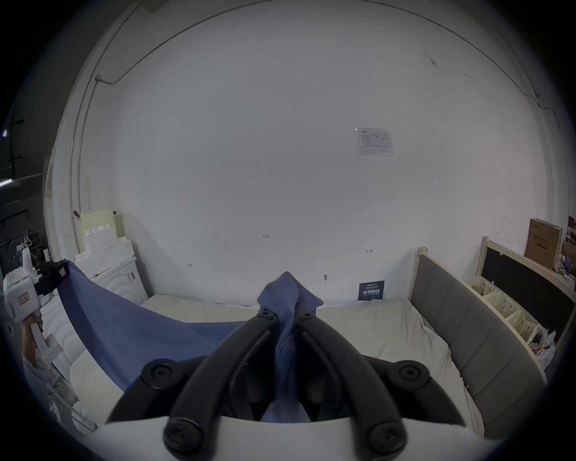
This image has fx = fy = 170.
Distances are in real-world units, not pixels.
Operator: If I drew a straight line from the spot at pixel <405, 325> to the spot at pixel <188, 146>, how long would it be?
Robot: Looks like 170.6 cm.
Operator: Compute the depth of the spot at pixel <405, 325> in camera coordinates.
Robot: Roughly 65.5 cm from the viewpoint.
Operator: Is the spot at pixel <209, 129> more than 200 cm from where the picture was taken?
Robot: nope
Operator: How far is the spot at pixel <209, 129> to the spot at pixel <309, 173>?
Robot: Looks like 72.1 cm.
